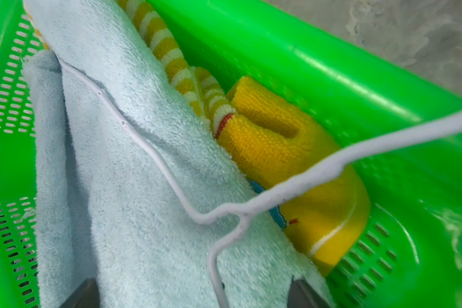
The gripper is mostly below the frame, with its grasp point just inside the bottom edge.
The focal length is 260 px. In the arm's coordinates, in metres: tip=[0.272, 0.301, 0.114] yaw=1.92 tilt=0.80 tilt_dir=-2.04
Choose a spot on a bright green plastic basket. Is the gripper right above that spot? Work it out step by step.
Bright green plastic basket: at (434, 250)
Spot straight below the gripper: (239, 269)
Offset right in the picture ≈ 0.073 m
Offset up in the picture ≈ 0.008 m
Picture right, in the arm's axes = (cos(yaw), sin(yaw)) = (cos(1.92), sin(1.92)) = (-0.342, 0.940)
Picture up, in the arm's axes = (-sin(yaw), cos(yaw)) = (-0.940, -0.342)
Move = offset right × picture right + offset up × picture up = 0.073 × (-0.342, 0.940) + 0.008 × (-0.940, -0.342) = (-0.032, 0.066) m
Target = tip + move = (0.272, 0.301) + (-0.032, 0.066) = (0.240, 0.367) m
Distance to move = √((-0.032)² + 0.066²) = 0.073 m
Lined up (within 0.02 m)? 0.073 ≥ 0.02, so no
